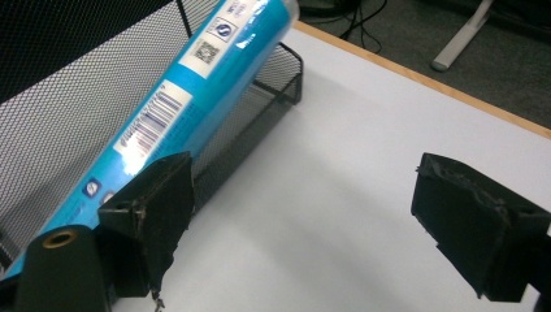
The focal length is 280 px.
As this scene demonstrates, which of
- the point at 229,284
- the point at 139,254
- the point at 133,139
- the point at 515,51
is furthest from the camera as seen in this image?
the point at 515,51

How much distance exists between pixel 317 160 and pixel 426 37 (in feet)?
4.61

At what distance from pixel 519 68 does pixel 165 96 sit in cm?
162.5

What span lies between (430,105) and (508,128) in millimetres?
85

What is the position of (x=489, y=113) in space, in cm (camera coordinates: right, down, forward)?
(25.1, -5.0, 32.7)

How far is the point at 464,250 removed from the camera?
0.07 metres

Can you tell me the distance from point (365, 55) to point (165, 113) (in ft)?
0.99

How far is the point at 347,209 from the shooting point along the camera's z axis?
26.8cm

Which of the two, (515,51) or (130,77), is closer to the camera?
(130,77)

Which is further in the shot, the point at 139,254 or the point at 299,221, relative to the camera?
the point at 299,221

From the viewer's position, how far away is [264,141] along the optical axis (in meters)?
0.31

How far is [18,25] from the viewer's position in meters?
0.26

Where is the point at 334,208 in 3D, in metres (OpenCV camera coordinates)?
(0.058, 0.049, 0.269)

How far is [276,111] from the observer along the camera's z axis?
31.0 cm

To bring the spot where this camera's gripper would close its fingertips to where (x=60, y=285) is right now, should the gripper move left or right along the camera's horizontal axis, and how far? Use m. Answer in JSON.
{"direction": "left", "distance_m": 0.045}

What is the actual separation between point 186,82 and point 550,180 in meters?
0.35

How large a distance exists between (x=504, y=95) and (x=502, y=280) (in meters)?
1.47

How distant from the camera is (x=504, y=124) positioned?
0.32 meters

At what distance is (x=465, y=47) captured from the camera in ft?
4.37

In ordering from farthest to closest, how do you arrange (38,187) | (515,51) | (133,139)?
(515,51) > (38,187) > (133,139)

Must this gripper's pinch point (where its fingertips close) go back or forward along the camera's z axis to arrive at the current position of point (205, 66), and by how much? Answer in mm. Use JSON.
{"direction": "forward", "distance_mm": 90}

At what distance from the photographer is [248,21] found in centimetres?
21.0

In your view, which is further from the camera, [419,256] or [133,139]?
[419,256]

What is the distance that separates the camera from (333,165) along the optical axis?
0.29 m

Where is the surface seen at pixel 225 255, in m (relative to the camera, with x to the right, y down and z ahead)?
(-0.043, 0.087, 0.249)

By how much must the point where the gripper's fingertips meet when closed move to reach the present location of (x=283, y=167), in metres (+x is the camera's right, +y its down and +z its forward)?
(0.001, 0.002, 0.182)

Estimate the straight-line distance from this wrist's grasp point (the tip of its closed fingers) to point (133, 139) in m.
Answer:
0.13
